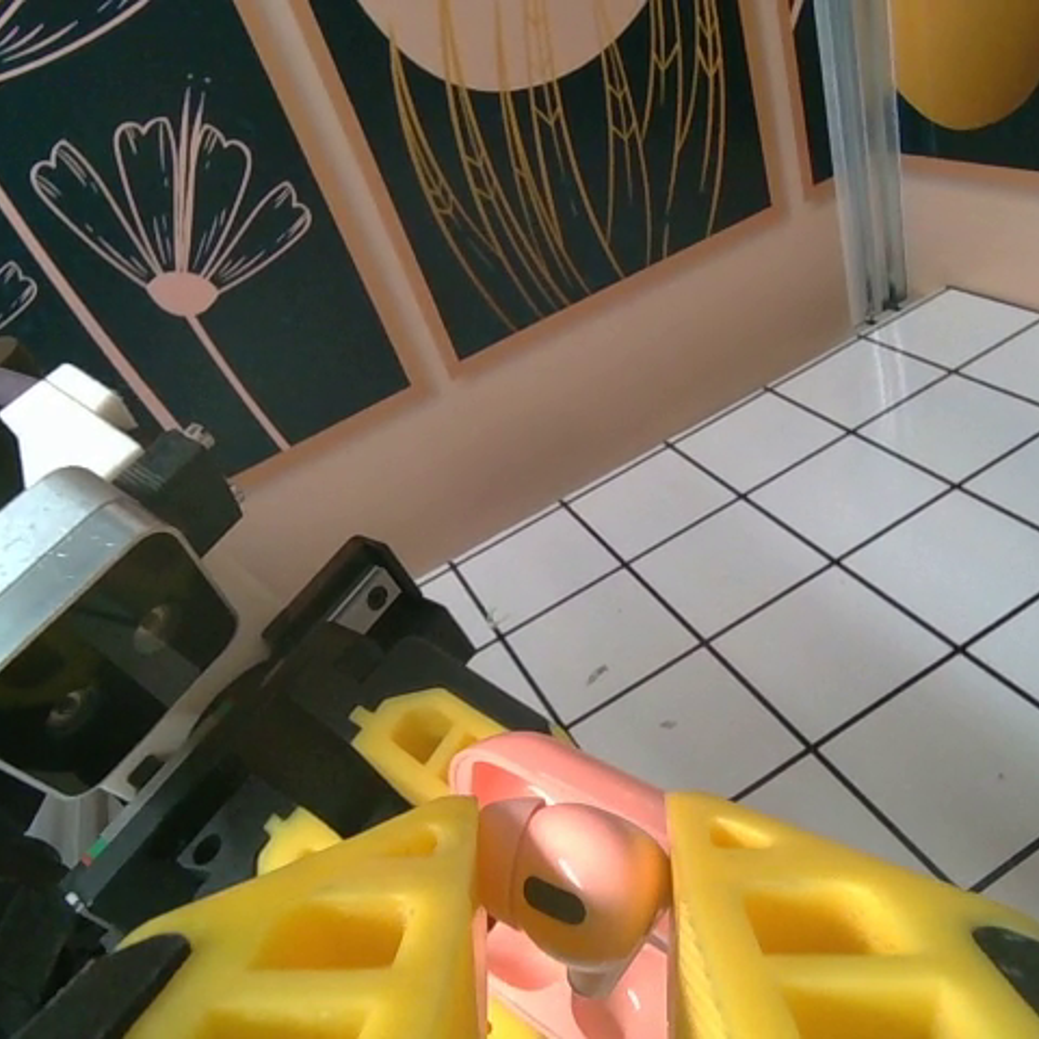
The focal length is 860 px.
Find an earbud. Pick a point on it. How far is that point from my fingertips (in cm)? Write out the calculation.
Where the fingertips would meet: at (572, 844), depth ≈ 9.3 cm
Earbud: at (570, 875), depth ≈ 8.1 cm
Forward = object depth - fingertip depth = 8.1 - 9.3 = -1.2 cm
Right of the fingertips ≈ 0.0 cm
Down from the fingertips ≈ -0.1 cm
Total distance = √(forward² + right² + down²) = √((-1.2)² + 0.0² + (-0.1)²) = 1.2 cm
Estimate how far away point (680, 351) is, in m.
0.763
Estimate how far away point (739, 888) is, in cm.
6.9
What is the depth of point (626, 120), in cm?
65.3
